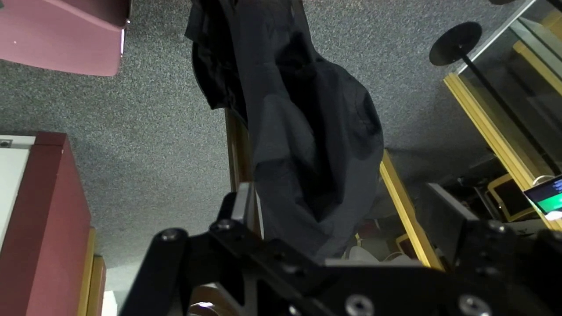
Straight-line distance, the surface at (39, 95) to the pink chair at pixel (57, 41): 96 centimetres.
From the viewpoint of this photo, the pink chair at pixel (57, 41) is 108 centimetres away.
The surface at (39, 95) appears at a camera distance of 181 centimetres.
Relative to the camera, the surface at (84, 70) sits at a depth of 119 centimetres.
